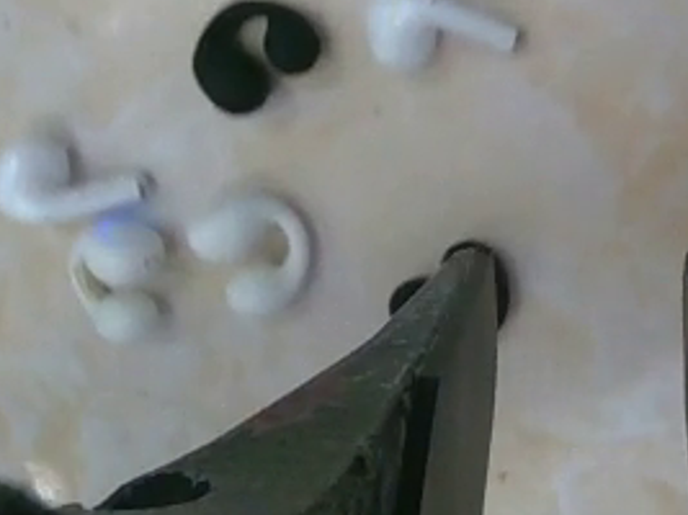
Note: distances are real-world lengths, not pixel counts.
The estimated distance from the point at [447, 292] to the point at [385, 372] is 2.5 centimetres.
The estimated distance from the point at [186, 207] to the point at [367, 281] is 4.4 centimetres.
The estimated distance from the point at [645, 114] to the point at [624, 459] is 8.1 centimetres.
From the lens, the point at [624, 459] is about 25.6 centimetres away.
Comparing the point at [367, 281] and the point at [447, 292], the more distant object is the point at [367, 281].
The picture puts the point at [271, 487] at a depth of 8.0 centimetres.
